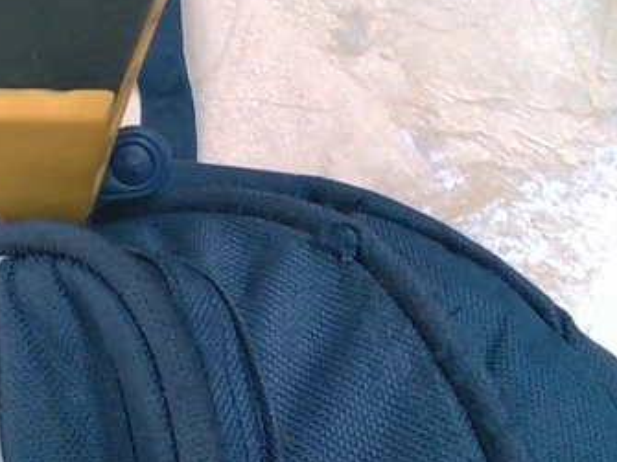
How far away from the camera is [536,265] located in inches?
9.23

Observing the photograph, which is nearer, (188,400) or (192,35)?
(188,400)

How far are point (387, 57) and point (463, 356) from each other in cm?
18.1

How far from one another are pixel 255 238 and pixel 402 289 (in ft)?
0.089

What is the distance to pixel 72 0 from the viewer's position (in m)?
0.074

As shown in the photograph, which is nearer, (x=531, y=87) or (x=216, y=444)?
(x=216, y=444)

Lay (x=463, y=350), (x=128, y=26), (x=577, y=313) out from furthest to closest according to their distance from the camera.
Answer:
1. (x=577, y=313)
2. (x=463, y=350)
3. (x=128, y=26)

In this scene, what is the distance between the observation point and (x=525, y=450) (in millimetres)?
108

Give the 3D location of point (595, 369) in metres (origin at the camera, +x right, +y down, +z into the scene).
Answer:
(0.050, 0.024, 0.133)

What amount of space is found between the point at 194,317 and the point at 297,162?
6.12 inches

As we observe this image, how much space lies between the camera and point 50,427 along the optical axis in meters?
0.099

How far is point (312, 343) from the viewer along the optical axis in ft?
0.378

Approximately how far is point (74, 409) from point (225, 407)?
0.072 feet

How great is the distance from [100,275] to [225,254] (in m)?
0.027

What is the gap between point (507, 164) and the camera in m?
0.251

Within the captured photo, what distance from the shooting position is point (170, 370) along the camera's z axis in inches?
3.57

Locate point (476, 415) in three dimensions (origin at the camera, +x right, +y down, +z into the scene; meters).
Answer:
(0.024, 0.027, 0.110)

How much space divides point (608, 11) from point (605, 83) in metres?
0.030

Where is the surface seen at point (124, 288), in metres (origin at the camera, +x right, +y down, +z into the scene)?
(-0.026, 0.008, 0.101)

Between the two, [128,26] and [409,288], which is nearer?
[128,26]

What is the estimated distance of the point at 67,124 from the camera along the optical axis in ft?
0.300

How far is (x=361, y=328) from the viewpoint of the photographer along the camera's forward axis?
117 mm

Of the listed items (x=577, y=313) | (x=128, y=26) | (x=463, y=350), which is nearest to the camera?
(x=128, y=26)
